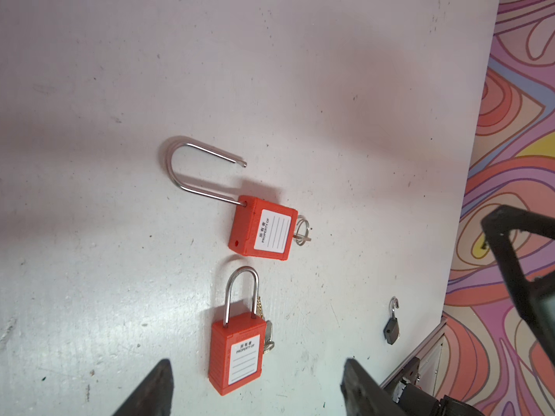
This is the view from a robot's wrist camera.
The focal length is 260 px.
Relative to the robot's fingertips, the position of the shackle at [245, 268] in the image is higher.
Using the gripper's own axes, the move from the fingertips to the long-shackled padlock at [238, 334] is 1.2 cm left, 5.9 cm down and 7.3 cm forward.
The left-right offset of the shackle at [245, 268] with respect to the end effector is 0.6 cm left.
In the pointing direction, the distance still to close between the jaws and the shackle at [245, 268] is 9.8 cm.
